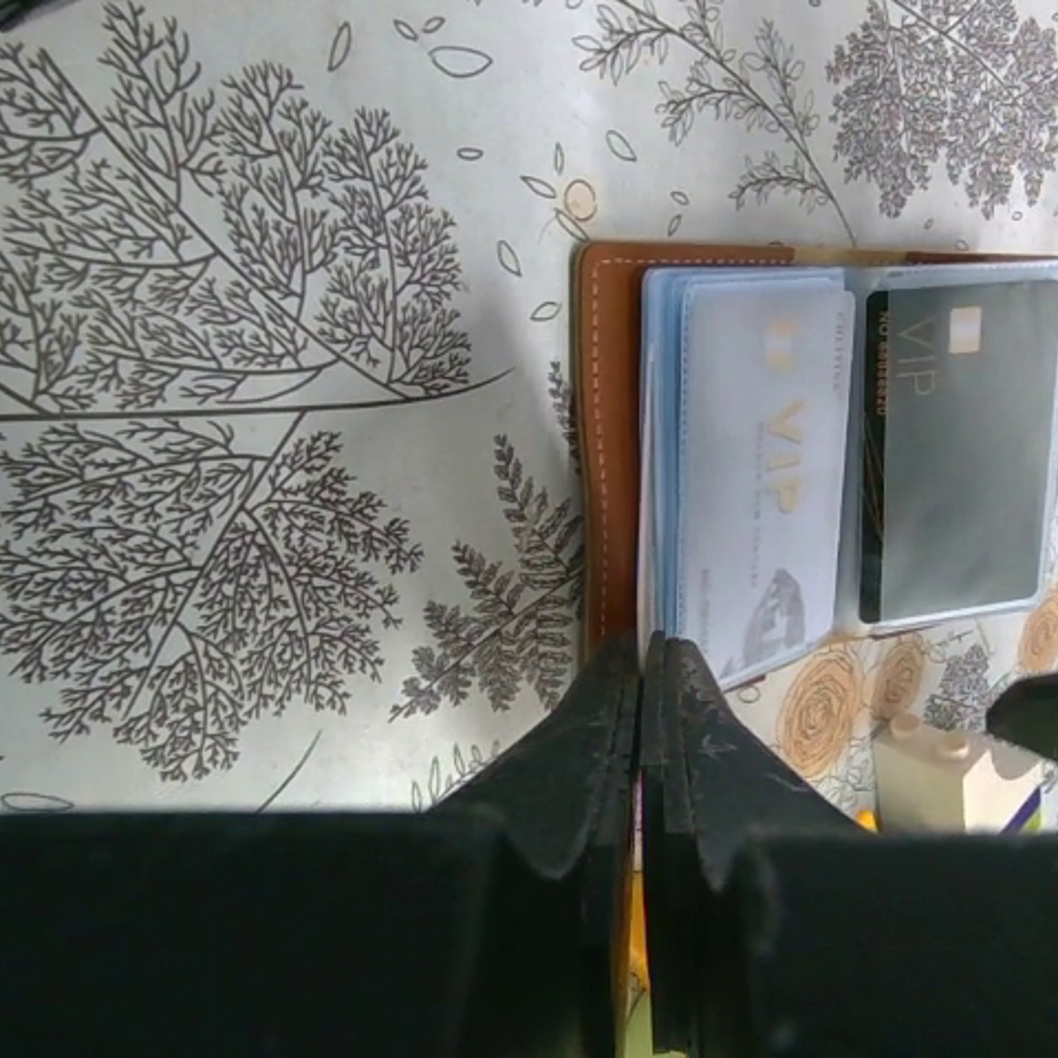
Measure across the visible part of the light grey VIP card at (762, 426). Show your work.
True size ≈ 8.9 cm
Opposite edges: (749, 674), (770, 282)
Apparent size = √((770 − 749)² + (674 − 282)²) = 393 px
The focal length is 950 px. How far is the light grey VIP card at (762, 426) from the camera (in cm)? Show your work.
Depth = focal length × true size / apparent size = 950 × 8.9 / 393 = 21.5 cm
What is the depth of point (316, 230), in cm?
14.2
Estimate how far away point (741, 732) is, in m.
0.100
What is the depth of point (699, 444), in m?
0.194
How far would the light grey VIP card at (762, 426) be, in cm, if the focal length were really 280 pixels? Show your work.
Depth = focal length × true size / apparent size = 280 × 8.9 / 393 = 6.3 cm
